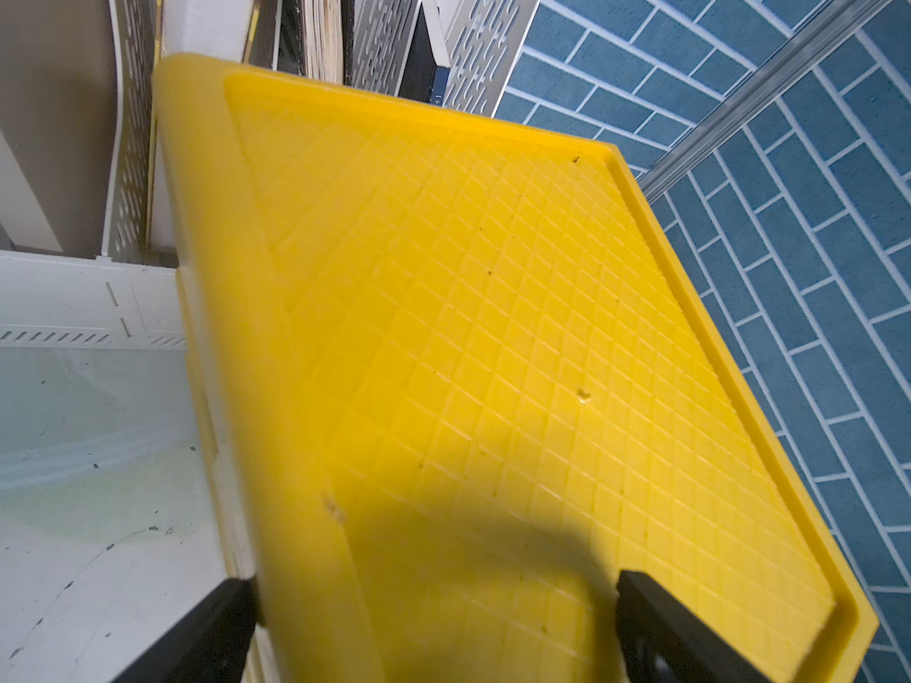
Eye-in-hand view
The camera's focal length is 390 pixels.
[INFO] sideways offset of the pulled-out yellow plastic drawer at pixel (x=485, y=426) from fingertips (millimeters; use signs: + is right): 13
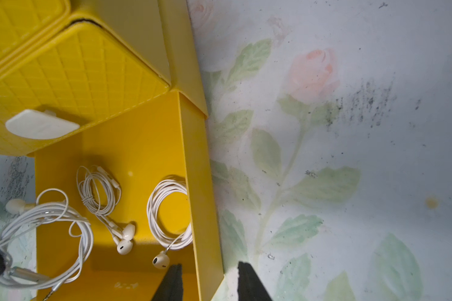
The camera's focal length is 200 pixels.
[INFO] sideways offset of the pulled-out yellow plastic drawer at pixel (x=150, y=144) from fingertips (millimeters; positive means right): -66
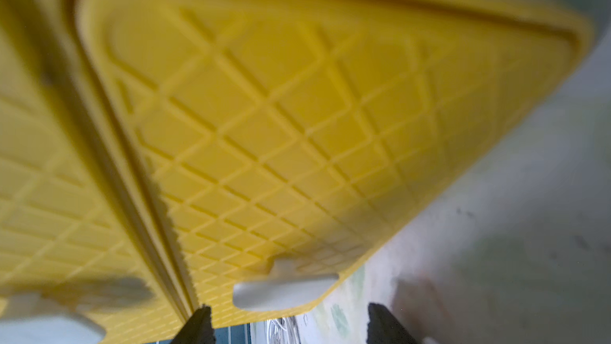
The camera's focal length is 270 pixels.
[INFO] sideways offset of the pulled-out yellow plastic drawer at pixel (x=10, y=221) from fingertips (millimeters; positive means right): -58
